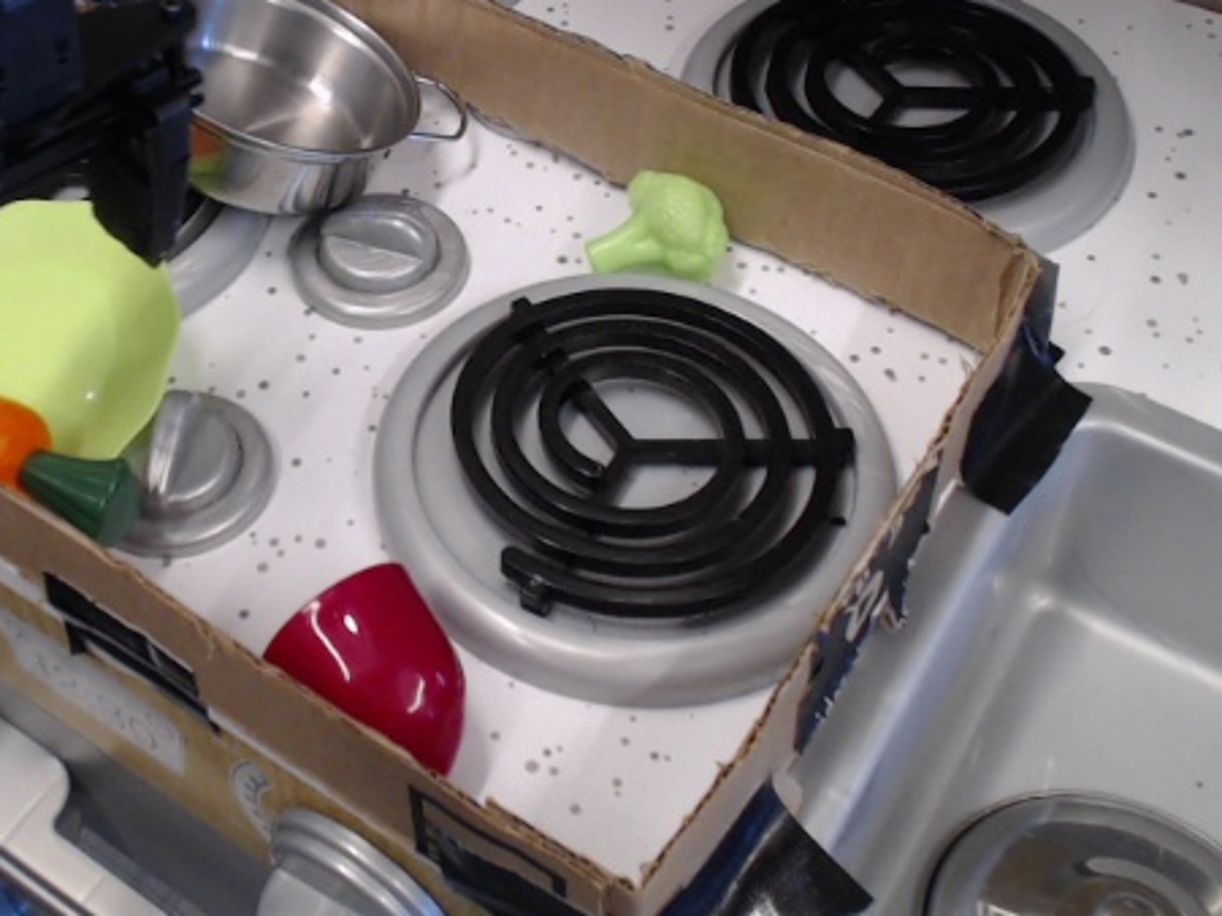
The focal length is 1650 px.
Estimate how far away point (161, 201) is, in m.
0.41
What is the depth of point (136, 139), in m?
0.40
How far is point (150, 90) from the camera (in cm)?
39.8
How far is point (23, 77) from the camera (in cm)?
36.0
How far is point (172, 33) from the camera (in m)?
0.39
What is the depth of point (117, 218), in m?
0.43
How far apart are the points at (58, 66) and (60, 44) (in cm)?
0.6
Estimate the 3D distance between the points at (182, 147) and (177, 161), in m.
0.004
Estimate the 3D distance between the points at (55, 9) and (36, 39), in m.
0.008
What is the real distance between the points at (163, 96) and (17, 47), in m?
0.05
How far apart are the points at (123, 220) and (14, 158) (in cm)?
5.0
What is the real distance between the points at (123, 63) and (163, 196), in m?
0.04
